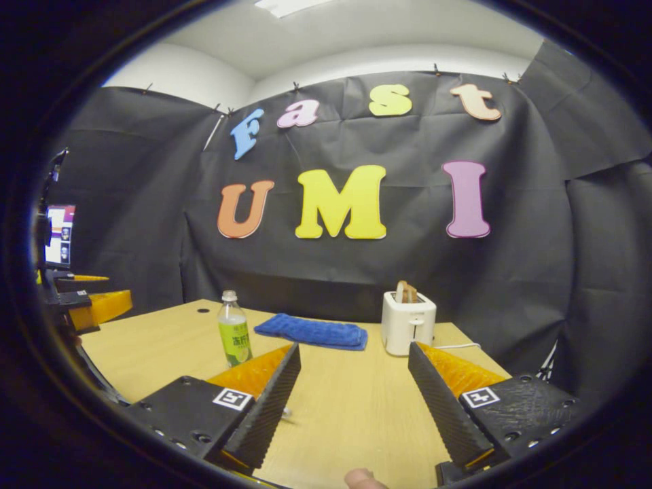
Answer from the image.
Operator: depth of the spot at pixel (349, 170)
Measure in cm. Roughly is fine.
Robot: 82 cm.
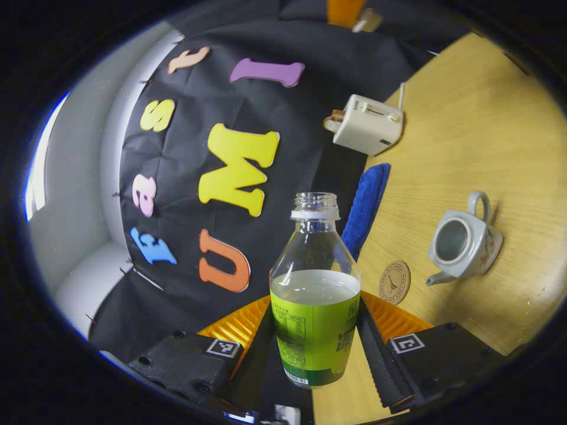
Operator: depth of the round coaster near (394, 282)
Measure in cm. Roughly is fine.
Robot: 23 cm.
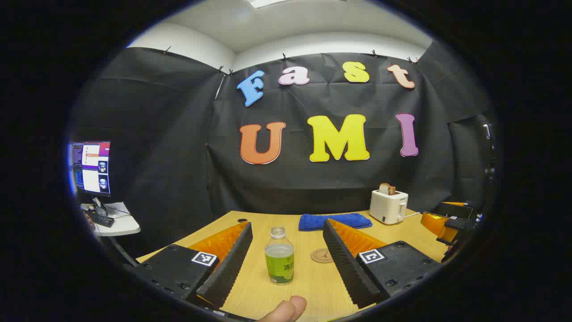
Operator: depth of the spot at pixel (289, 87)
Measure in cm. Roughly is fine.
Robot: 81 cm.
